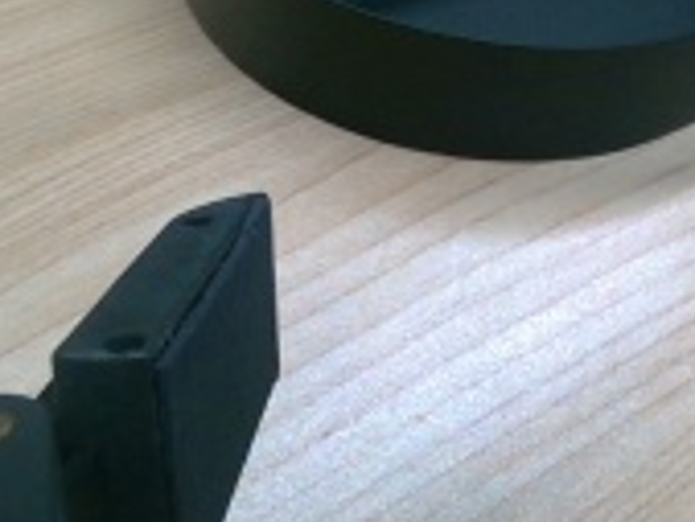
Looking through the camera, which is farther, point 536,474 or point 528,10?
point 528,10

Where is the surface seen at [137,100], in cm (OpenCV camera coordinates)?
(-4.3, -3.3, 18.8)

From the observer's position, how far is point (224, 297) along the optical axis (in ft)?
0.28

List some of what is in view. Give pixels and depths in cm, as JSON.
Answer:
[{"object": "tray", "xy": [437, 76], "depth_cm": 16.5}]

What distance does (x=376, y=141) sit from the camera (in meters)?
0.18

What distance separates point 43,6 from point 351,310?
0.11m

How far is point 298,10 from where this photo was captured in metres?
0.17

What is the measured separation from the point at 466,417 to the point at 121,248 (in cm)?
6.8

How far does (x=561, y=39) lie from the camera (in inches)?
7.93

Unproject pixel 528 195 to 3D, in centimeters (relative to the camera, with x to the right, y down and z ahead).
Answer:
(3.6, -1.3, 17.5)

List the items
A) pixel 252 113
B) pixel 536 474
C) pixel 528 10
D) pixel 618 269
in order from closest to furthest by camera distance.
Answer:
pixel 536 474 < pixel 618 269 < pixel 252 113 < pixel 528 10

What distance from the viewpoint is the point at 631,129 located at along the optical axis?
179mm

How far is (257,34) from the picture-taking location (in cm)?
18.0

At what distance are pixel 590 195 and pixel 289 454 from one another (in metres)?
0.08

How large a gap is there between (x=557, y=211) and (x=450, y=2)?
65 mm

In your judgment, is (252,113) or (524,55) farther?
(252,113)

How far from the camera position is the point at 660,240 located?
0.17m

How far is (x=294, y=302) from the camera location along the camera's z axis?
15.9 centimetres
